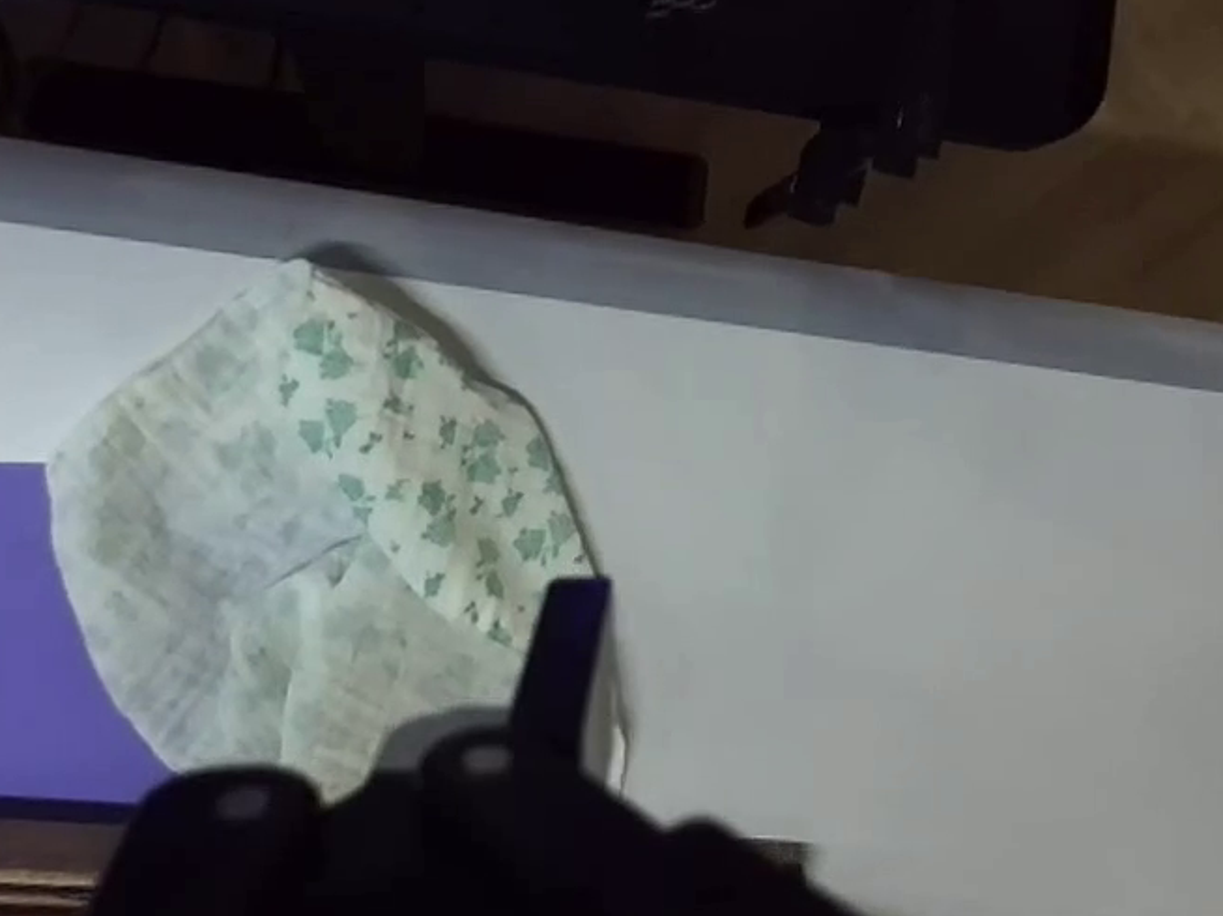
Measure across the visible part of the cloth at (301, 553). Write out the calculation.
Physical size ≈ 20.0 cm
Edges: (113, 697), (510, 395)
Size in pixels = √((510 − 113)² + (697 − 395)²) = 499 px
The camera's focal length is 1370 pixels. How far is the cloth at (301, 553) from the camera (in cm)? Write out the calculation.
Distance = focal length × physical size ÷ size in pixels = 1370 × 20.0 ÷ 499 = 54.9 cm
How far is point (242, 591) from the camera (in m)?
0.57
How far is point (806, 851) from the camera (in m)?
0.64
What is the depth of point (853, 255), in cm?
133.6
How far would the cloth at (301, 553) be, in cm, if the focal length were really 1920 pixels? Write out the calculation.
Distance = focal length × physical size ÷ size in pixels = 1920 × 20.0 ÷ 499 = 77.0 cm
